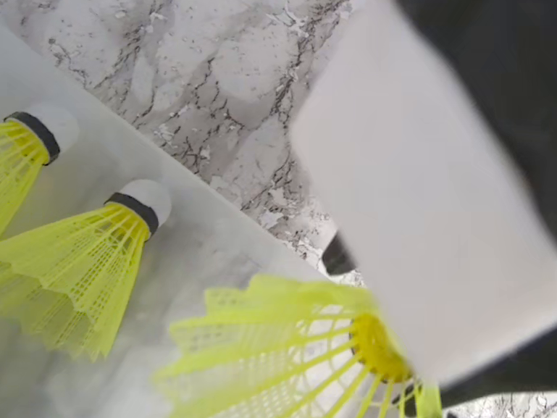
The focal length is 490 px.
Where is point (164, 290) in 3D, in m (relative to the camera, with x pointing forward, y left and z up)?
(0.291, 0.054, -0.039)

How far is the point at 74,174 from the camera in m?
0.308

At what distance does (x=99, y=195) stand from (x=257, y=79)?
0.112 m

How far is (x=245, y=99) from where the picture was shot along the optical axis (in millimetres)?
333

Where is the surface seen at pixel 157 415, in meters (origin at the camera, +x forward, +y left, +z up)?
(0.272, 0.052, -0.092)

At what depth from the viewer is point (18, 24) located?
0.335 metres

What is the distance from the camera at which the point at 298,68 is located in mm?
345

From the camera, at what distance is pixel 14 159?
0.276 metres

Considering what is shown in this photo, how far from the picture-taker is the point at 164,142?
319mm

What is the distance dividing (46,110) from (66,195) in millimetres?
43

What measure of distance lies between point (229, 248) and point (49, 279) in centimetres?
8.4

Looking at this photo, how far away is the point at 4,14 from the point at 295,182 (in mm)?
187

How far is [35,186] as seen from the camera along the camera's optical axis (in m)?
0.303

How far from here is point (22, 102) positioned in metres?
0.320

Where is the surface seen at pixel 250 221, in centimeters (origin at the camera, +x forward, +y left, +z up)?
(30.7, 1.2, -0.6)

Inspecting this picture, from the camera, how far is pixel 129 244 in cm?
26.9
